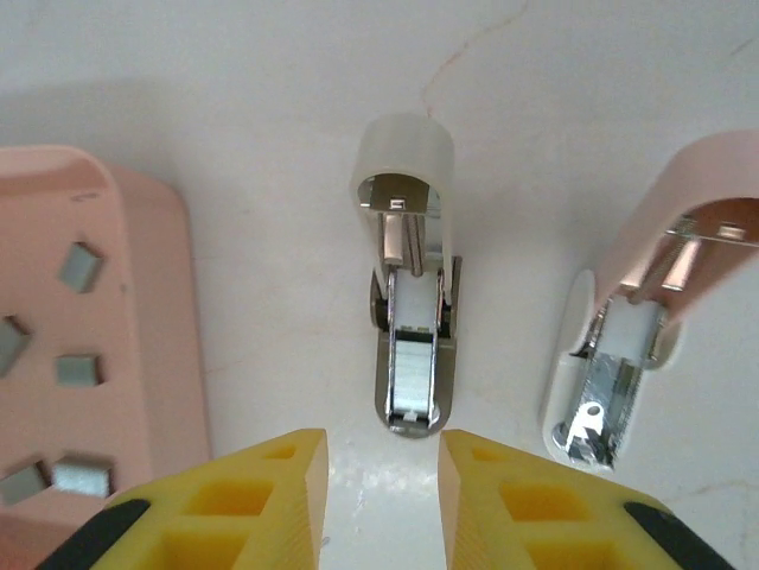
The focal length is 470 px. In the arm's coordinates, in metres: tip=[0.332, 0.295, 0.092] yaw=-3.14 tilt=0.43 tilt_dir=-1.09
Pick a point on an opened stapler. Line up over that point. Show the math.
Opened stapler: pixel (412, 358)
Going straight down, the gripper lands at: (419, 372)
Gap right in the picture ≈ -0.003 m
Gap up in the picture ≈ 0.004 m
Picture right, in the arm's axes = (cos(yaw), sin(yaw)) = (cos(-3.14), sin(-3.14)) = (-1.000, -0.002)
Picture up, in the arm's axes = (-sin(yaw), cos(yaw)) = (0.002, -1.000)
Move = gap right * picture right + gap up * picture up = -0.003 * (-1.000, -0.002) + 0.004 * (0.002, -1.000) = (0.003, -0.004) m
Target = tip + move = (0.332, 0.295) + (0.003, -0.004) = (0.335, 0.291) m
Length of the move = sqrt(0.003^2 + (-0.004)^2) = 0.005 m
Lined up before the move (within 0.02 m)? 0.005 < 0.02, so yes
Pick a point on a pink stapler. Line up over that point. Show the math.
Pink stapler: pixel (700, 202)
Going straight down, the gripper lands at: (419, 372)
Gap right in the picture ≈ 0.058 m
Gap up in the picture ≈ 0.050 m
Picture right, in the arm's axes = (cos(yaw), sin(yaw)) = (cos(-3.14), sin(-3.14)) = (-1.000, -0.002)
Picture up, in the arm's axes = (-sin(yaw), cos(yaw)) = (0.002, -1.000)
Move = gap right * picture right + gap up * picture up = 0.058 * (-1.000, -0.002) + 0.050 * (0.002, -1.000) = (-0.058, -0.050) m
Target = tip + move = (0.332, 0.295) + (-0.058, -0.050) = (0.274, 0.245) m
Length of the move = sqrt((-0.058)^2 + (-0.050)^2) = 0.077 m
Lined up before the move (within 0.02 m)? 0.077 >= 0.02, so no
